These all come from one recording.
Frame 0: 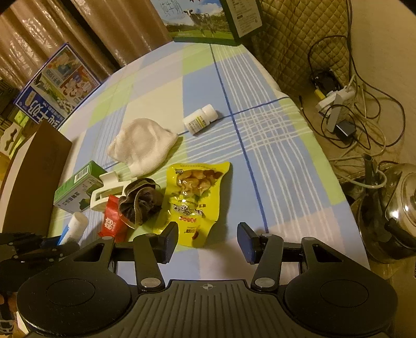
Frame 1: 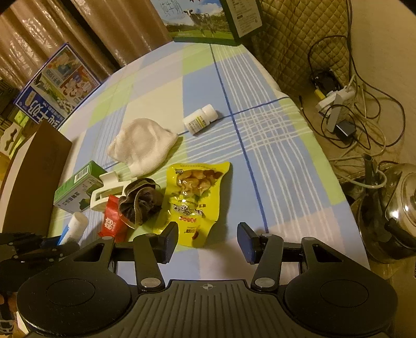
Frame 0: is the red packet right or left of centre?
Left.
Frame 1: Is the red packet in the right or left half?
Left.
